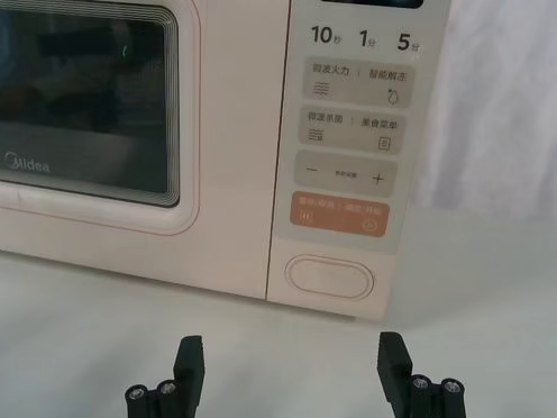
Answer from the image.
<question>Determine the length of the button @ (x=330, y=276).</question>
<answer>It's about 5.8 centimetres long.</answer>
